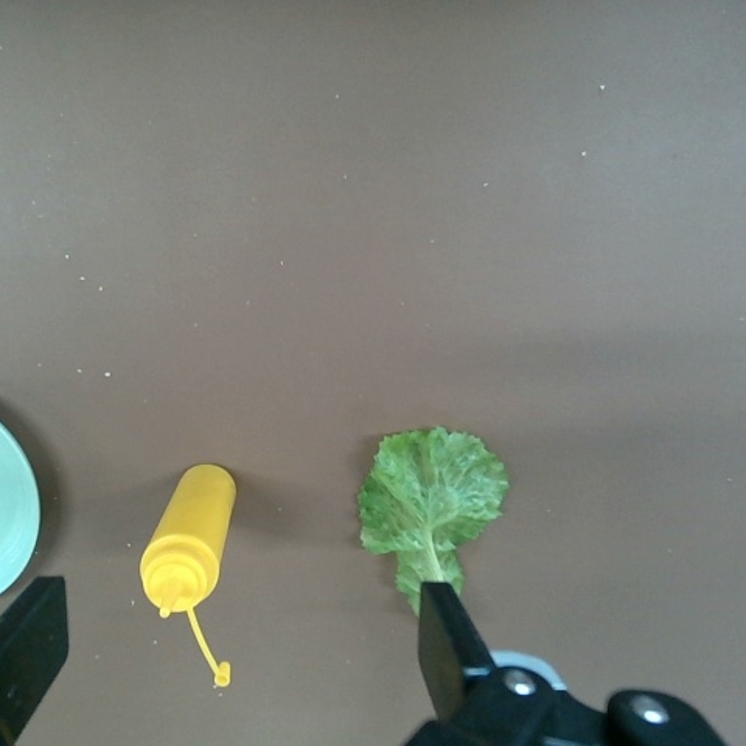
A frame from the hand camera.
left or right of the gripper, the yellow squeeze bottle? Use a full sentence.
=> In the photo, the yellow squeeze bottle is found to the left of the gripper.
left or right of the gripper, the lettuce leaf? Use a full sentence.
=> In the photo, the lettuce leaf is found to the right of the gripper.
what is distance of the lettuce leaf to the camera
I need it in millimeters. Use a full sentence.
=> By my estimate, the lettuce leaf is 466mm from the camera.
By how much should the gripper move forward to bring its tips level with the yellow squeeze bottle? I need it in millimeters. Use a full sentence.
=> In the gripper's forward direction, the gap from the tips to the yellow squeeze bottle measures 176mm.
